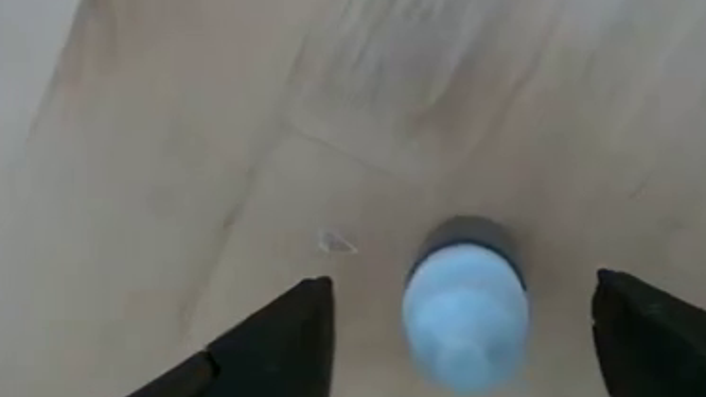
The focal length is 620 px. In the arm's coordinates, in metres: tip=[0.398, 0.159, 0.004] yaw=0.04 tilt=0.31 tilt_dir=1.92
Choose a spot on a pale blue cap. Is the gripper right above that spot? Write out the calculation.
Pale blue cap: at (466, 331)
Spot straight below the gripper: (459, 289)
Gap right in the image ≈ 0.001 m
Gap up in the image ≈ -0.001 m
Image right, in the arm's axes = (cos(yaw), sin(yaw)) = (cos(0.04), sin(0.04)) = (0.999, 0.040)
Image up, in the arm's axes = (-sin(yaw), cos(yaw)) = (-0.040, 0.999)
Move = gap right × image right + gap up × image up = 0.001 × (0.999, 0.040) + (-0.001) × (-0.040, 0.999) = (0.001, -0.001) m
Goal = tip + move = (0.398, 0.159) + (0.001, -0.001) = (0.399, 0.158) m
Distance to move = √(0.001² + (-0.001)²) = 0.001 m
Lined up (within 0.02 m)? 0.001 < 0.02, so yes
